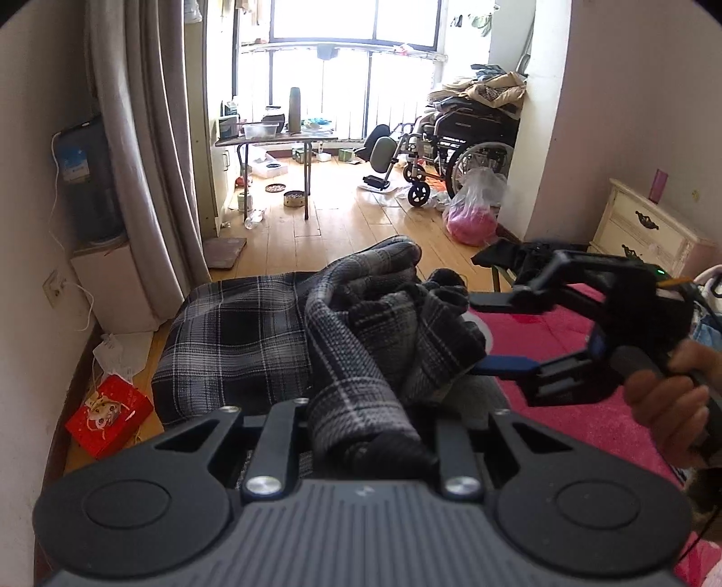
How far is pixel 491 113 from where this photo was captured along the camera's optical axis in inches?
57.31

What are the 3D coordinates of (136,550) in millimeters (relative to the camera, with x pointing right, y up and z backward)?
(-37, -40, -35)

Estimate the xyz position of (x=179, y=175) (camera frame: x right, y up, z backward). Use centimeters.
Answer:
(-58.6, 42.1, -90.9)

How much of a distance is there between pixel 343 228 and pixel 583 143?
4.164ft

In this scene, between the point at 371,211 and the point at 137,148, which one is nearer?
the point at 137,148

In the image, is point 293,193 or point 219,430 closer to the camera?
point 219,430

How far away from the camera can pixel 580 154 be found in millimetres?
1200

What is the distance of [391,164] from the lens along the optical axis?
1773 mm

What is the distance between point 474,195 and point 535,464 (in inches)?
68.55

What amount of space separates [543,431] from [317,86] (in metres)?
2.62

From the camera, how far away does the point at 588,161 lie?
1.21 m

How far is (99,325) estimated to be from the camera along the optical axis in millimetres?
893

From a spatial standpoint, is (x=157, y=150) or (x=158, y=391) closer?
(x=158, y=391)

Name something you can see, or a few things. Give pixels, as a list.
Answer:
- grey-and-black plaid garment [235,339]
- pink bed cover [566,424]

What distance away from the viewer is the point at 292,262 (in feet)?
4.64

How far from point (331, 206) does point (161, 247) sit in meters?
1.14

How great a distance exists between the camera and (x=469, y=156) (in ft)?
5.33

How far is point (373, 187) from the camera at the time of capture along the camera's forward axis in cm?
206.0
